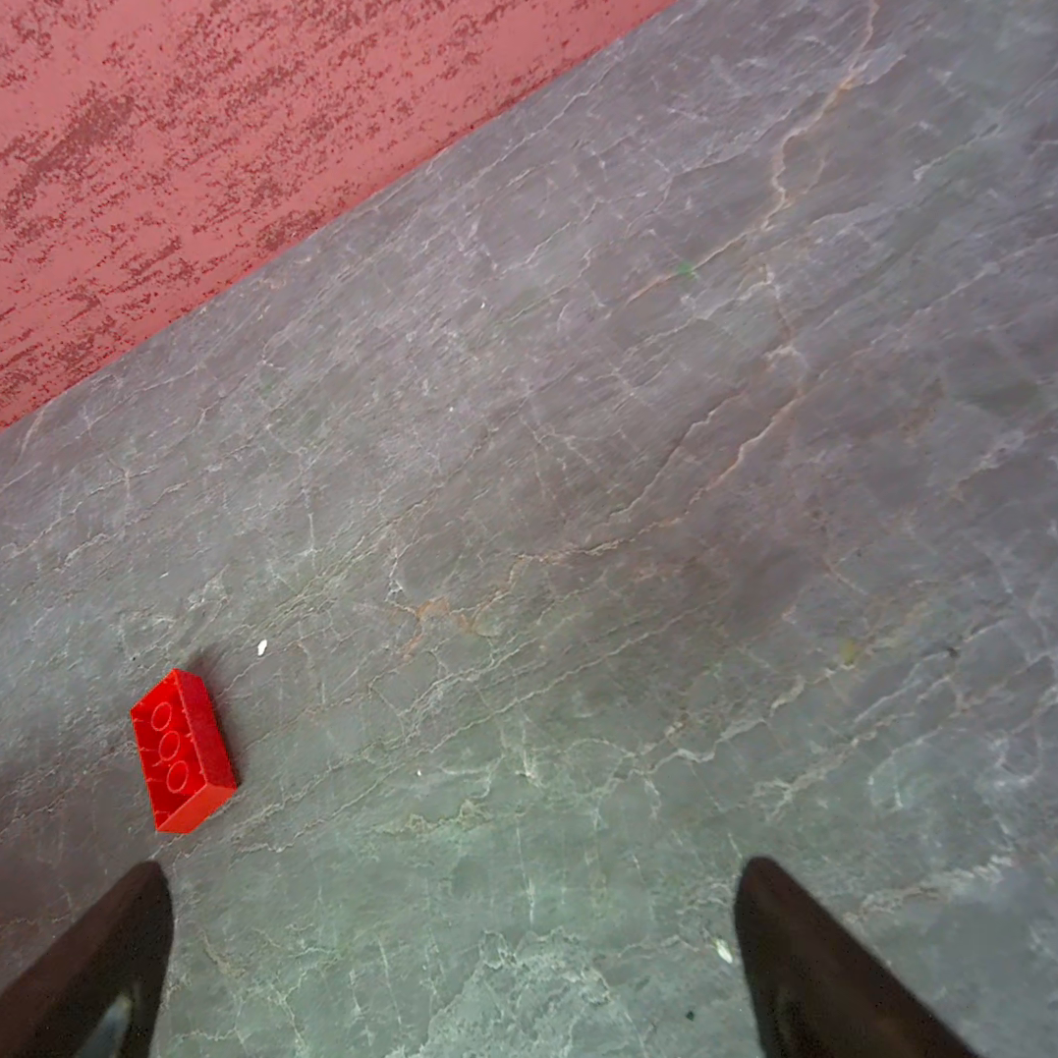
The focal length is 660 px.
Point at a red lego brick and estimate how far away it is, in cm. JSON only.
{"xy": [175, 724], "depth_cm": 31.8}
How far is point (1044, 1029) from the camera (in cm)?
16.9
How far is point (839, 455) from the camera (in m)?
0.247
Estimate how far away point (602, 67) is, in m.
0.395
